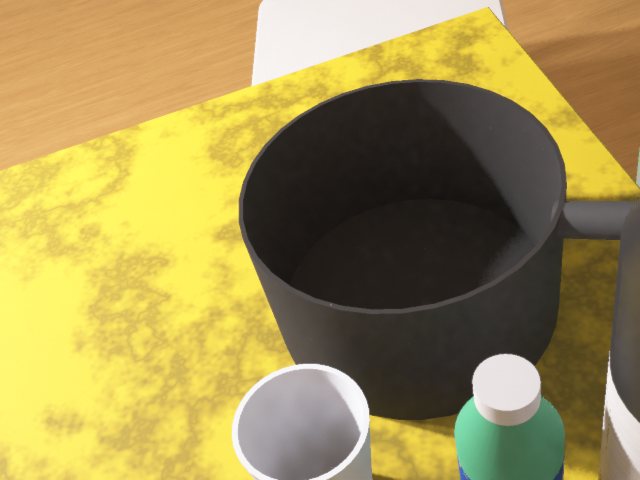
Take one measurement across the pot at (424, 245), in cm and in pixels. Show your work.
Actual span ≈ 22.2 cm
Opposite edges: (269, 141), (553, 332)
Span in pixels = √((553 - 269)² + (332 - 141)²) = 342 px
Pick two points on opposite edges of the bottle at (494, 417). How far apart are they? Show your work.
Actual span ≈ 4.8 cm
Opposite edges: (458, 417), (559, 417)
Span in pixels = 559 - 458 = 101 px
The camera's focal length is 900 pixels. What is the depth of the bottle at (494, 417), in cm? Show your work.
Depth = focal length × actual span / span in pixels = 900 × 4.8 / 101 = 42.8 cm
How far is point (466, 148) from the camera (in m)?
0.640
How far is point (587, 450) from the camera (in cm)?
53.5
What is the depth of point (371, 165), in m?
0.665
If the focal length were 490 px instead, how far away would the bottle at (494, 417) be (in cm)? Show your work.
Depth = focal length × actual span / span in pixels = 490 × 4.8 / 101 = 23.3 cm
